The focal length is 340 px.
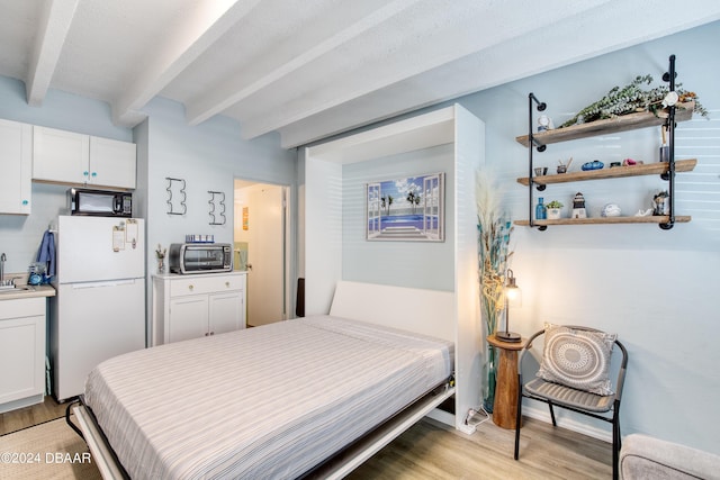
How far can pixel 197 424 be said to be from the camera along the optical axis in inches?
53.5

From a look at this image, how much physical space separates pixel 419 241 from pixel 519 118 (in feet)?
4.31

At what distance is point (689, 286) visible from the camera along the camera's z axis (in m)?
2.01

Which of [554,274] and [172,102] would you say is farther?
[172,102]

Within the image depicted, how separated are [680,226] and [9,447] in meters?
4.39

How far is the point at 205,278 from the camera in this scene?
3.33 metres

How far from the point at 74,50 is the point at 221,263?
2.04 metres

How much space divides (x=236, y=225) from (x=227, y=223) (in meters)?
1.74

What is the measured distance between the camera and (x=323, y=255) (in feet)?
12.0

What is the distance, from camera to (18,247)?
9.75ft

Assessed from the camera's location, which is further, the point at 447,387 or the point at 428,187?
the point at 428,187

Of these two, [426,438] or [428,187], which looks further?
[428,187]

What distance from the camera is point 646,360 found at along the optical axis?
2.13m

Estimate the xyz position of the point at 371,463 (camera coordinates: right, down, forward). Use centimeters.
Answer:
(7, 133, 202)

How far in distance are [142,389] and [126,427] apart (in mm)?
254

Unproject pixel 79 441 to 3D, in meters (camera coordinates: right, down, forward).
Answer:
(-1.86, 1.34, 2.25)

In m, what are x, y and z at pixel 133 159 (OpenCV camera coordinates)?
(-2.28, -0.81, 3.40)

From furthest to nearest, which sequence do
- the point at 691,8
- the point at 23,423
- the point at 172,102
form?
1. the point at 172,102
2. the point at 23,423
3. the point at 691,8

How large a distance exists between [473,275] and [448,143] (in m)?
1.21

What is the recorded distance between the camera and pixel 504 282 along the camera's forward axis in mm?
2553

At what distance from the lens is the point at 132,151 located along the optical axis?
3.40m

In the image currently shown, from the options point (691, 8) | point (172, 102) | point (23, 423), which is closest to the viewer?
point (691, 8)
